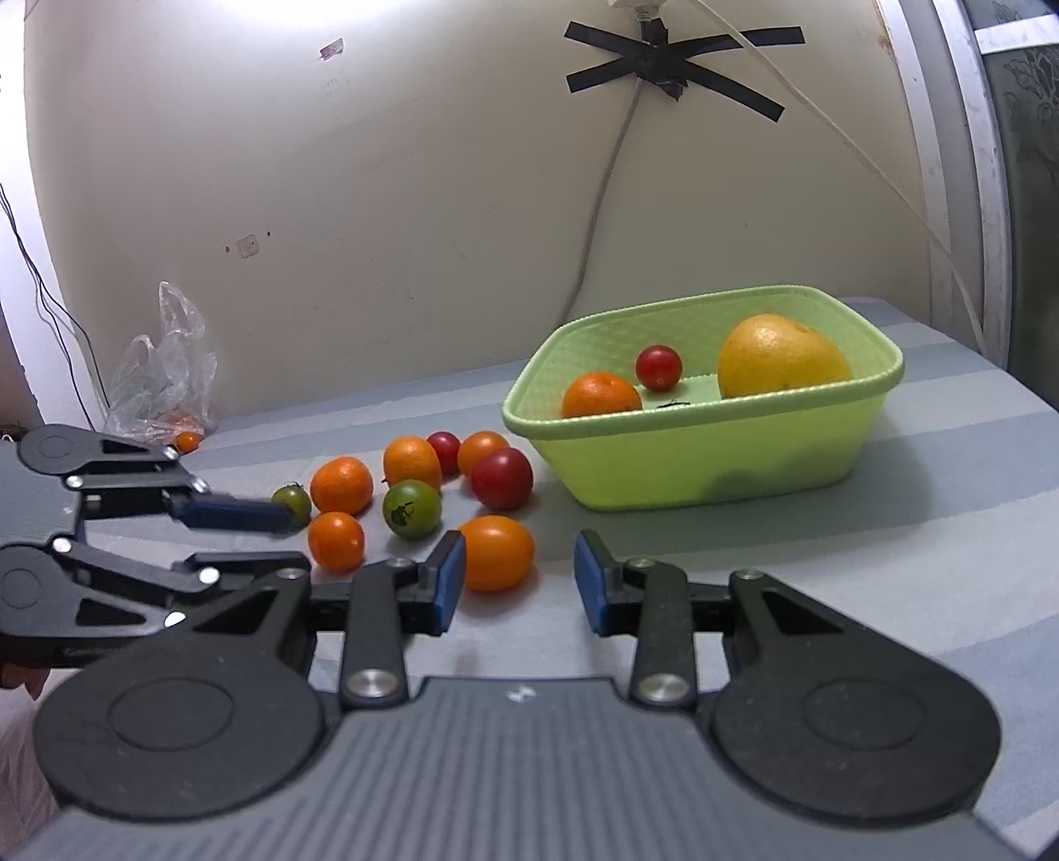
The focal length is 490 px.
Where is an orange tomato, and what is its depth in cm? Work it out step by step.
Position in the image: (497, 552)
Edges: (495, 514), (503, 591)
Span in pixels = sqrt((503 - 495)**2 + (591 - 514)**2) = 77 px
Actual span ~ 2.8 cm
Distance = focal length * actual span / span in pixels = 490 * 2.8 / 77 = 17.8 cm
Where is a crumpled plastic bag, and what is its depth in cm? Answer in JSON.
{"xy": [163, 378], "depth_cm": 49.3}
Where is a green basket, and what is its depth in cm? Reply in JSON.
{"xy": [715, 464], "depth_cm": 16.2}
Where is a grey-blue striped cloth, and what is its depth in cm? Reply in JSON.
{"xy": [927, 530], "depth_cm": 12.1}
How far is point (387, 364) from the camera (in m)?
0.492
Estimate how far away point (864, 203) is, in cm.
31.9
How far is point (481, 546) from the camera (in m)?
0.165
